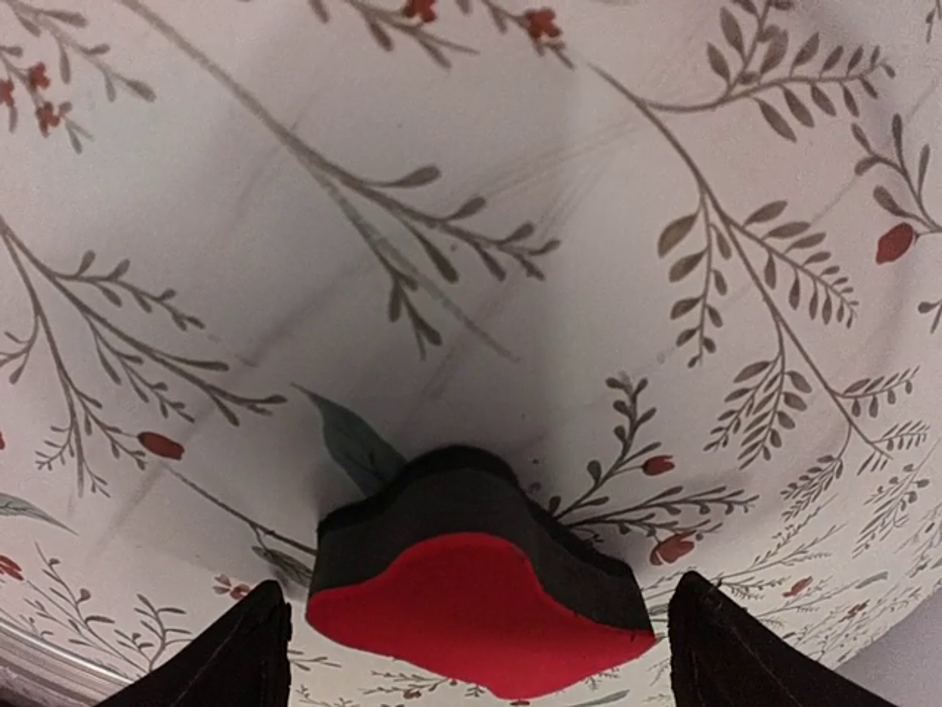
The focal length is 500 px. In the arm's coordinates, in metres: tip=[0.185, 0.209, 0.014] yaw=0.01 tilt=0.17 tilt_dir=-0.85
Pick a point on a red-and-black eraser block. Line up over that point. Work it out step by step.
Red-and-black eraser block: pixel (446, 575)
Spot straight below the gripper: (479, 607)
Error right in the image ≈ -0.006 m
Error up in the image ≈ 0.033 m
Image right, in the arm's axes = (cos(yaw), sin(yaw)) = (cos(0.01), sin(0.01)) = (1.000, 0.010)
Image up, in the arm's axes = (-sin(yaw), cos(yaw)) = (-0.010, 1.000)
Move = error right * image right + error up * image up = -0.006 * (1.000, 0.010) + 0.033 * (-0.010, 1.000) = (-0.006, 0.033) m
Goal = tip + move = (0.185, 0.209) + (-0.006, 0.033) = (0.179, 0.242) m
Distance to move = sqrt((-0.006)^2 + 0.033^2) = 0.034 m
Lined up before the move (within 0.02 m)? 0.034 >= 0.02, so no
